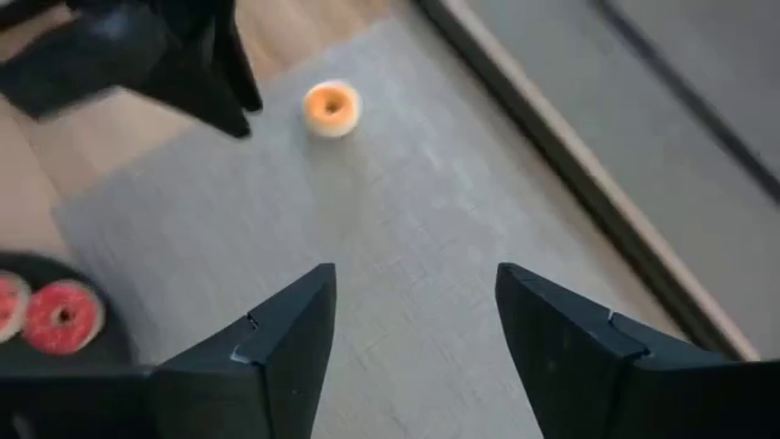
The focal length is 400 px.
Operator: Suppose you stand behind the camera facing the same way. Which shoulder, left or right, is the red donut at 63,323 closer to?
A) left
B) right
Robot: A
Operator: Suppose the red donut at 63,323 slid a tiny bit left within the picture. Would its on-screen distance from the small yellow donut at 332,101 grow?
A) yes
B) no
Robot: A
